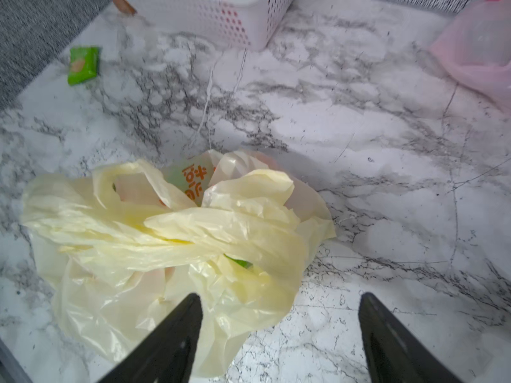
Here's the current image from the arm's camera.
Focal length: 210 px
- If this photo were flipped left-to-right, on which side would the yellow plastic bag at x=124, y=256 appear, right or left?
- Right.
- If we cropped this photo down to only its right half, would the green snack packet at x=83, y=55 still be in it?
- No.
- The green snack packet at x=83, y=55 sits toward which compass direction, east or west, if this photo was taken with the camera level and looking north?
- West.
